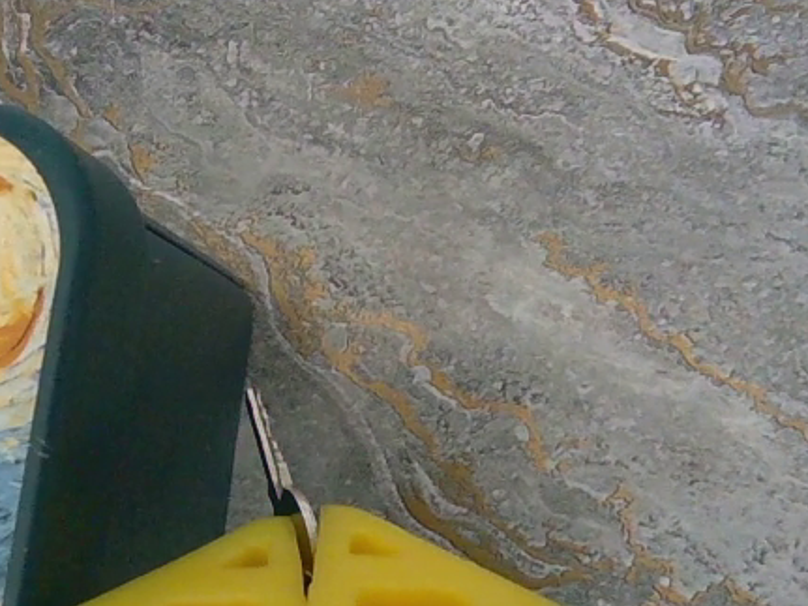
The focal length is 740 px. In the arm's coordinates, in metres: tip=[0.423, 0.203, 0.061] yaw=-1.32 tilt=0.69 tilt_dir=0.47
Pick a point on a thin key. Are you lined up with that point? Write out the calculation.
Thin key: pixel (304, 524)
Spot straight below the gripper: (344, 519)
Offset right in the picture: about 0.001 m
Offset up in the picture: about 0.004 m
Picture right, in the arm's axes = (cos(yaw), sin(yaw)) = (cos(-1.32), sin(-1.32)) = (0.248, -0.969)
Picture up, in the arm's axes = (-sin(yaw), cos(yaw)) = (0.969, 0.248)
Move = offset right * picture right + offset up * picture up = 0.001 * (0.248, -0.969) + 0.004 * (0.969, 0.248) = (0.004, 0.000) m
Goal = tip + move = (0.423, 0.203) + (0.004, 0.000) = (0.427, 0.203) m
Distance to move = sqrt(0.004^2 + 0.000^2) = 0.004 m
Lined up (within 0.02 m)? 0.004 < 0.02, so yes
